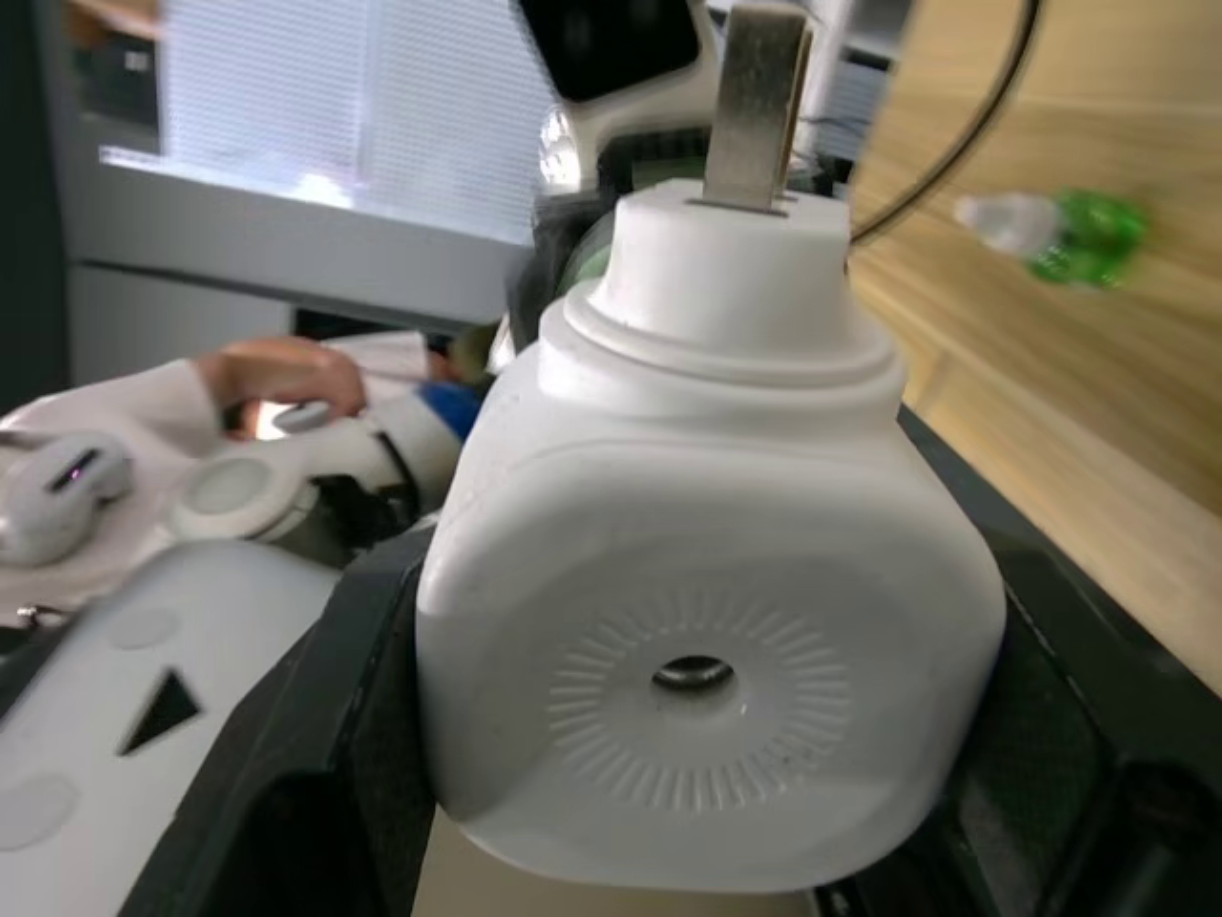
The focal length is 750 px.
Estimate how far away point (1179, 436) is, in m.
0.304
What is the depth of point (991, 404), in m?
0.425
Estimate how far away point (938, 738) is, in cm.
7.4
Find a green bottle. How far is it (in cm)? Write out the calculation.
Position in the image: (1075, 237)
Edge pixels: (958, 221), (1138, 245)
Size in the image = sqrt((1138 - 958)^2 + (245 - 221)^2) = 182 px
Physical size ≈ 8.0 cm
Distance from the camera = focal length * physical size / size in the image = 750 * 8.0 / 182 = 33.0 cm
